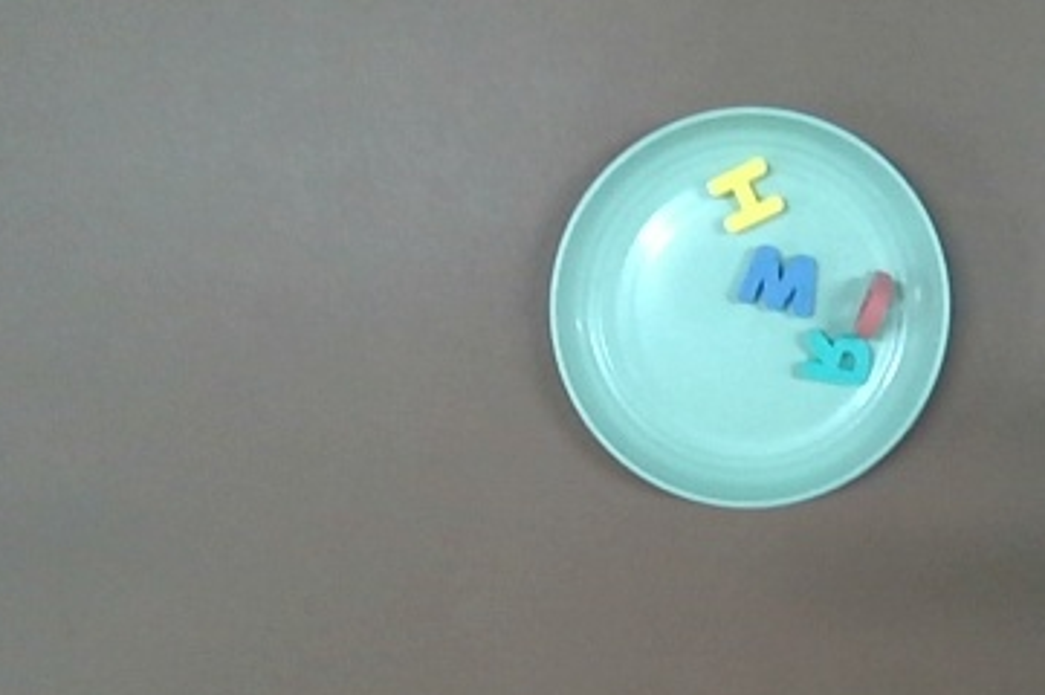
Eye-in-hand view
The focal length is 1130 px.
In reality, the mint plate at pixel (649, 366) is 20.2 cm wide.
